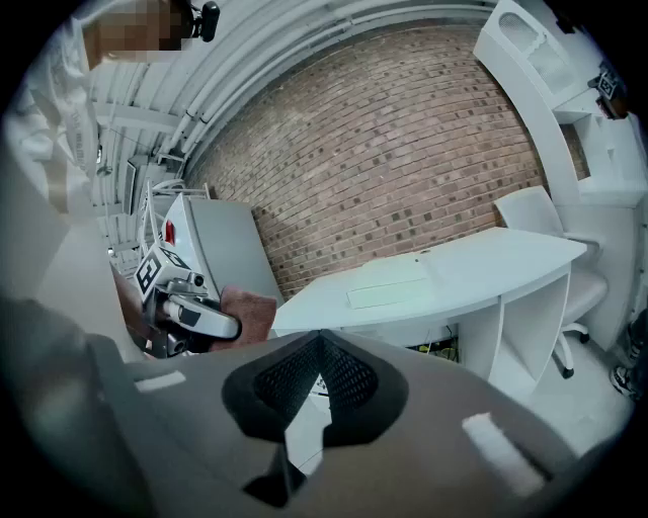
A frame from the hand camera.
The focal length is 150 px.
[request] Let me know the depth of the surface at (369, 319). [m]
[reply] around 0.382 metres
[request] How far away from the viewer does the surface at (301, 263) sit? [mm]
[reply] around 1162 millimetres
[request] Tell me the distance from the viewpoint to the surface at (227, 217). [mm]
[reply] around 944 millimetres
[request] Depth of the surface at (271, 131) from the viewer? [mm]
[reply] around 1010 millimetres
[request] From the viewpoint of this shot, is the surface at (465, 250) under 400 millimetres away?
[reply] no
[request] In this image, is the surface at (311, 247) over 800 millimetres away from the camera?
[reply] yes
